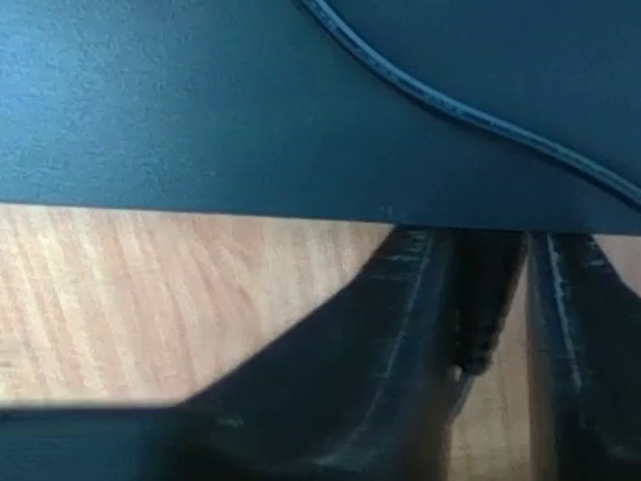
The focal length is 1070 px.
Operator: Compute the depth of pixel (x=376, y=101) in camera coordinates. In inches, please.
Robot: 4.5 in.
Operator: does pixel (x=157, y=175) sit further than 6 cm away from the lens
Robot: Yes.
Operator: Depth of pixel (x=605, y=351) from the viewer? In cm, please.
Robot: 9.0 cm.
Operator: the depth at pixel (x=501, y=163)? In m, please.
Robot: 0.117 m.
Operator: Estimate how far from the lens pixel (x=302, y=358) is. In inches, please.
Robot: 3.7 in.
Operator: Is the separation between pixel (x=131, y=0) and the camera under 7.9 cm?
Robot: No.
